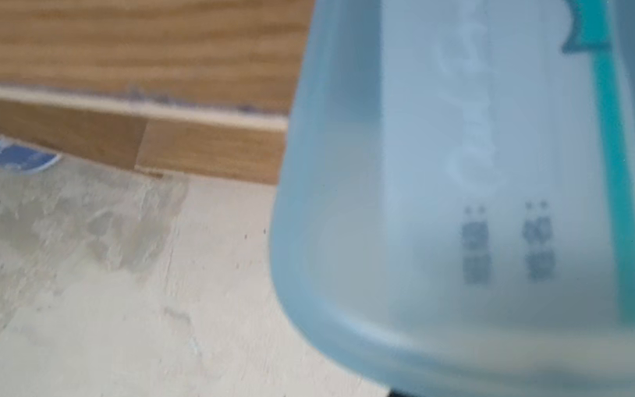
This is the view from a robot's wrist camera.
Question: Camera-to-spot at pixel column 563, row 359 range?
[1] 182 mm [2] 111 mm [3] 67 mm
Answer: [3] 67 mm

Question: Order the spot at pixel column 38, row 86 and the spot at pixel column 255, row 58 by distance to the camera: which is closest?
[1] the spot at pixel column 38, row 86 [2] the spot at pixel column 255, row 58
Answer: [2] the spot at pixel column 255, row 58

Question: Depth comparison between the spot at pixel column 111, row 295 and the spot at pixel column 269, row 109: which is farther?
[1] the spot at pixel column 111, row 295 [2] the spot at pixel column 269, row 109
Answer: [1] the spot at pixel column 111, row 295

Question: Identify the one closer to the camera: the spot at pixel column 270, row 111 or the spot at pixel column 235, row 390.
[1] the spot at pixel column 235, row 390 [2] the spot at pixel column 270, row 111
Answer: [2] the spot at pixel column 270, row 111

